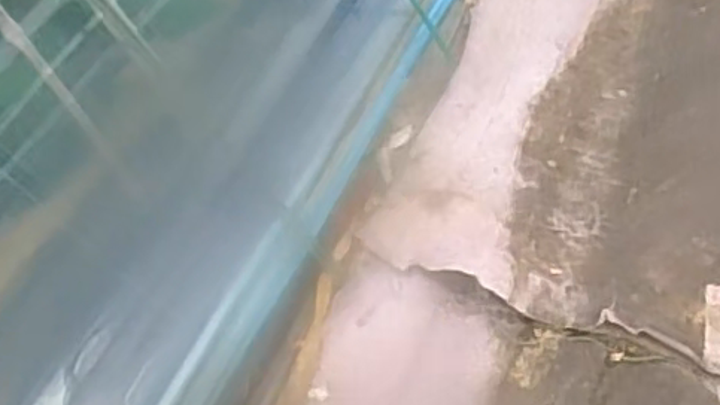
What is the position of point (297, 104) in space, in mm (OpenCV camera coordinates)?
(-111, -173, 1509)

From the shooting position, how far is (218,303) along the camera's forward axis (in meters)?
1.337

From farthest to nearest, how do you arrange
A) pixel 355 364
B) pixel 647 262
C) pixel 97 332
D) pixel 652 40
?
pixel 652 40 > pixel 647 262 > pixel 355 364 > pixel 97 332

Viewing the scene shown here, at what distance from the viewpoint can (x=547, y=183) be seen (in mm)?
1628

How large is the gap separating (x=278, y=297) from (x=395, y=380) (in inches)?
9.24

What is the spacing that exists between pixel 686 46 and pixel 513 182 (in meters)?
0.572

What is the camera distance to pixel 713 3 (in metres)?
1.922

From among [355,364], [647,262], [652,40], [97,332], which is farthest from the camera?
[652,40]

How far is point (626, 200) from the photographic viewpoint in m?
1.628

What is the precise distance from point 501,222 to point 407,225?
181 mm

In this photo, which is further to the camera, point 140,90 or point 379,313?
point 379,313

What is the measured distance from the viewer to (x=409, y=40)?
64.24 inches

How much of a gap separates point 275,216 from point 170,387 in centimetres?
33.9

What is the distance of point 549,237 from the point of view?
5.154ft

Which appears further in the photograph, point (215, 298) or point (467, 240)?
point (467, 240)

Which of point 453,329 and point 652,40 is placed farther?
point 652,40

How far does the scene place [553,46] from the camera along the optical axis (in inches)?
70.62

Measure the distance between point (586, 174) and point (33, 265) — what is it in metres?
1.077

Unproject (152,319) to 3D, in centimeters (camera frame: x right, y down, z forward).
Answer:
(-30.8, 17.4, 127.8)

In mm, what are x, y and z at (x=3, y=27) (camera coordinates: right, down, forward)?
(-452, -222, 1086)

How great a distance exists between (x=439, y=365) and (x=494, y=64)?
25.68 inches

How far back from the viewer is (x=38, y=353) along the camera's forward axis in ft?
5.117

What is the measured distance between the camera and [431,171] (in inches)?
62.46
